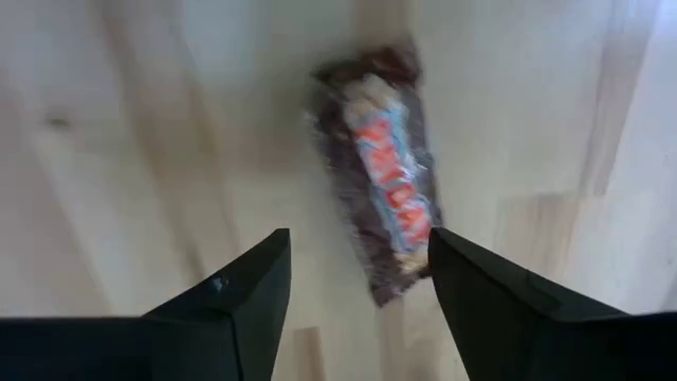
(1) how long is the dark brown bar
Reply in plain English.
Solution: I'd guess 102 millimetres.
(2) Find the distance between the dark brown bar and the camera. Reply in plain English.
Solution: Maybe 125 millimetres.
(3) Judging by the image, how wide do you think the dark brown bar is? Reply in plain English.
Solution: I'd say 41 millimetres.
